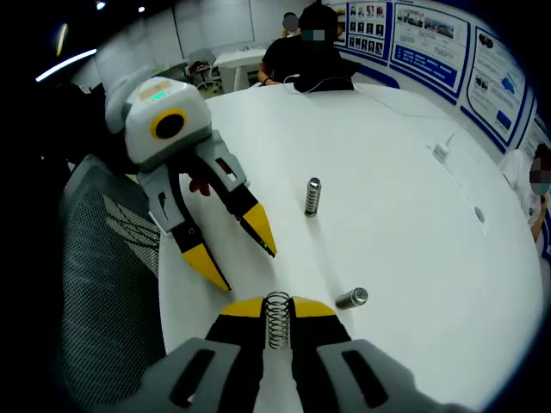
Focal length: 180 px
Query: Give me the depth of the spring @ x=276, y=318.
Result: 108 mm
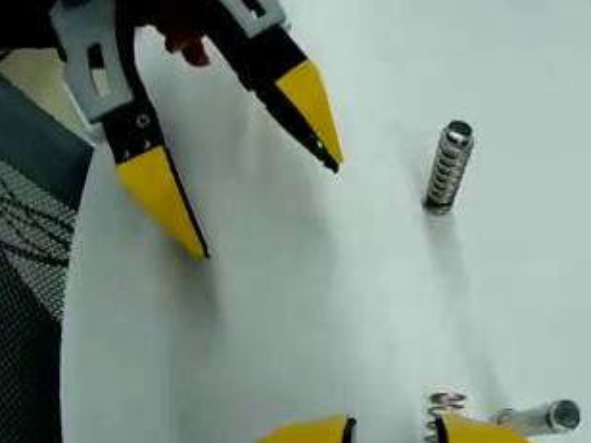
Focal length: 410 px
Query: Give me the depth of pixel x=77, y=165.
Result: 260 mm
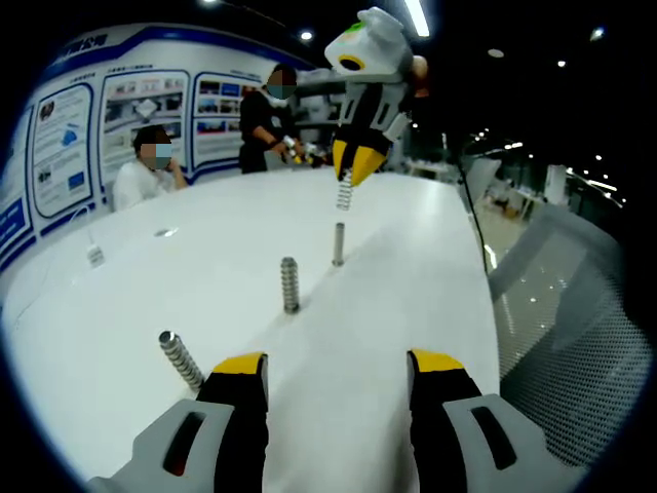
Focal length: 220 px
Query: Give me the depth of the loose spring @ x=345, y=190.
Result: 236 mm
